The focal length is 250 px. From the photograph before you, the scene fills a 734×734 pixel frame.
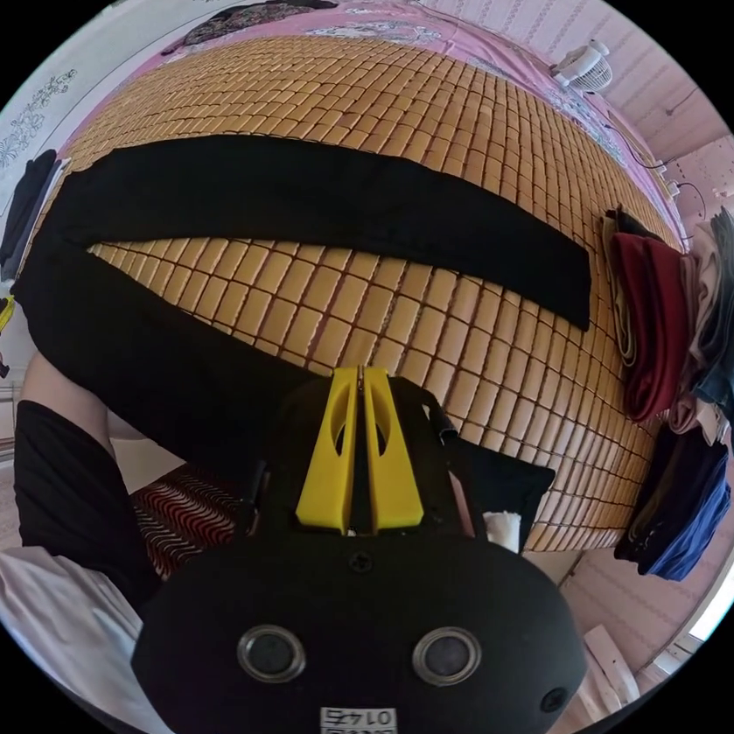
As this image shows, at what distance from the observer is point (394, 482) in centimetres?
6.6

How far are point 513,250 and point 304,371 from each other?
266mm

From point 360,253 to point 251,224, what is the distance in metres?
0.125

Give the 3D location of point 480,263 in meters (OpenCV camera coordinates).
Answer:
(0.122, -0.111, 0.234)

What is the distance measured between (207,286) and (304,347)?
0.423ft

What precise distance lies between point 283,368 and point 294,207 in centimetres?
17.1

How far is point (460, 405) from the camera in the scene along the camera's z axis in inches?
9.03

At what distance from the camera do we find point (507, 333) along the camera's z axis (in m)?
0.237

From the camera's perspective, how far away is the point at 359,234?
0.227 meters

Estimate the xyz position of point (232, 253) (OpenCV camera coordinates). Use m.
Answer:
(-0.144, -0.122, 0.223)

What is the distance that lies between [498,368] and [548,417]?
0.314 feet

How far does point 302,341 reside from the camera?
0.733 feet

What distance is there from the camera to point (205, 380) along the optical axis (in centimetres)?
20.9

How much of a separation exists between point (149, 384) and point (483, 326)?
36.4 cm

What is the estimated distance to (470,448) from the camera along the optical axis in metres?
0.229

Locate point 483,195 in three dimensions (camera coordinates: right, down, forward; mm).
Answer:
(143, -210, 238)

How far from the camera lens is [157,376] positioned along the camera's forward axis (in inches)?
8.08

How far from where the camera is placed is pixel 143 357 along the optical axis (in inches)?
8.01
